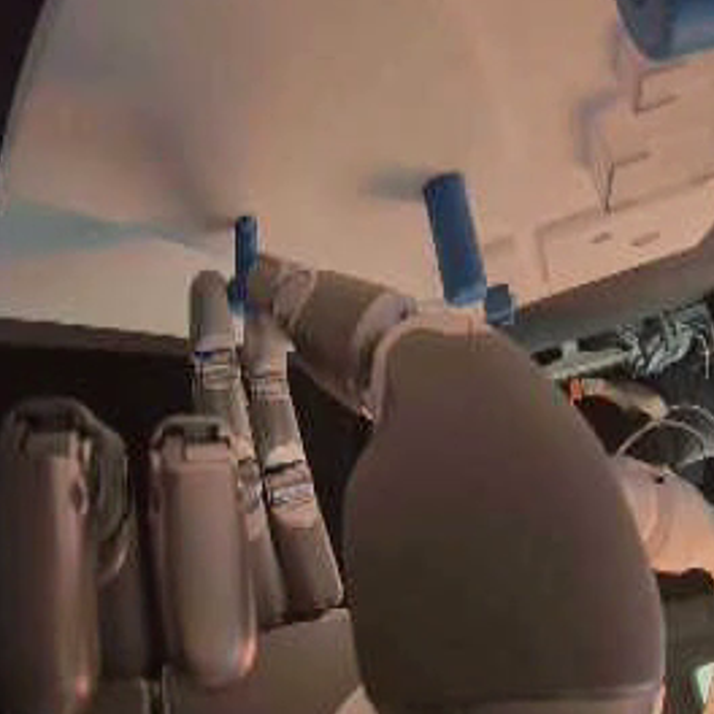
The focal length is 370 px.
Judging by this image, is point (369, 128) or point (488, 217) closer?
point (369, 128)

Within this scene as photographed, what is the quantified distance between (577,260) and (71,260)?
31.7cm

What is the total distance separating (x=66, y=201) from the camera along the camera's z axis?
9.6 centimetres

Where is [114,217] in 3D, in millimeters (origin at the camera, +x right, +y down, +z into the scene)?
(-88, -43, 114)

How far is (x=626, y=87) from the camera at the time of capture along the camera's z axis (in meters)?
0.099

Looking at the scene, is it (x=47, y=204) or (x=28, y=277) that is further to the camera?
(x=28, y=277)

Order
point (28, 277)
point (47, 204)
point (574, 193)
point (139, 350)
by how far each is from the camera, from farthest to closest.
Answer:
point (139, 350) > point (574, 193) > point (28, 277) > point (47, 204)

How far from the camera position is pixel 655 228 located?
206mm

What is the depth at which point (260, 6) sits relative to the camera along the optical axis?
7.0 centimetres

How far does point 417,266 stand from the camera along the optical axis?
225 millimetres

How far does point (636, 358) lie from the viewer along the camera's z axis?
135.6 cm

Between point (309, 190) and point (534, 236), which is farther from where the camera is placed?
point (534, 236)

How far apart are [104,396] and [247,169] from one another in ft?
0.723

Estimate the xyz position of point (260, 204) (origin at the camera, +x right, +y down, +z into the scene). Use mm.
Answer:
(-37, -48, 136)

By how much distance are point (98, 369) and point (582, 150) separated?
0.330 m

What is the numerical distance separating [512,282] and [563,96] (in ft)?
0.557

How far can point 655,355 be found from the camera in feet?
4.017

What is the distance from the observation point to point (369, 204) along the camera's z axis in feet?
0.511

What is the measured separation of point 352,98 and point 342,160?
0.026m

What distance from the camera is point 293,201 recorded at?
5.55 inches

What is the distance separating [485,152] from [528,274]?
0.497 feet

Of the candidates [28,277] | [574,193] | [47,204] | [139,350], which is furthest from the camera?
[139,350]

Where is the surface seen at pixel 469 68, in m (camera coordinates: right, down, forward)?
(0.035, -0.072, 0.099)
